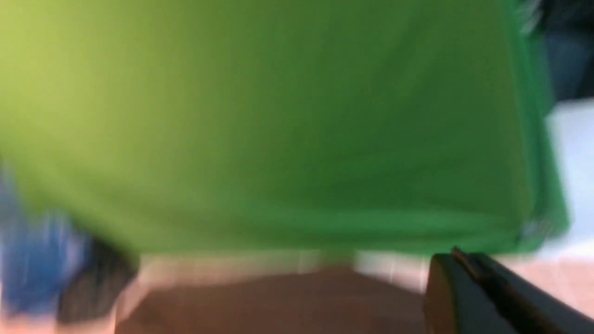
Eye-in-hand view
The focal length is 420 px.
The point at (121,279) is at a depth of 84.9 cm.
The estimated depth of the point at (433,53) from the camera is 59.1 cm.
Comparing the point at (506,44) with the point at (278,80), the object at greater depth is the point at (278,80).
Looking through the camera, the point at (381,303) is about 62.0 cm away.
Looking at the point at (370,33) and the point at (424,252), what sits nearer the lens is the point at (370,33).
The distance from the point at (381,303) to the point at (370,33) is 39.1 cm.
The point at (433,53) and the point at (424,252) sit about 32.7 cm from each other.
